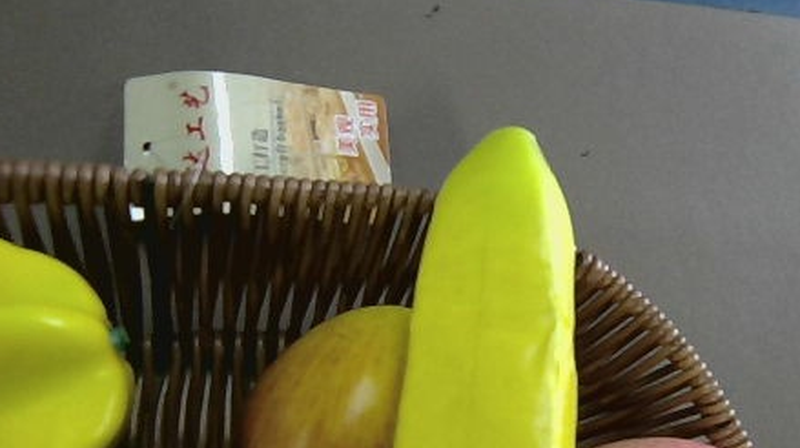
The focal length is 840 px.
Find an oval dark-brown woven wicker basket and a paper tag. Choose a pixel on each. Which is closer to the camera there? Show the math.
Oval dark-brown woven wicker basket: at (215, 268), depth ≈ 20.7 cm
Paper tag: at (208, 121), depth ≈ 22.9 cm
Depths: 20.7 < 22.9
Closer: oval dark-brown woven wicker basket
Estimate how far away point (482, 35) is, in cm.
26.5
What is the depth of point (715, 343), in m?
0.281
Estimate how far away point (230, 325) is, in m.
0.218
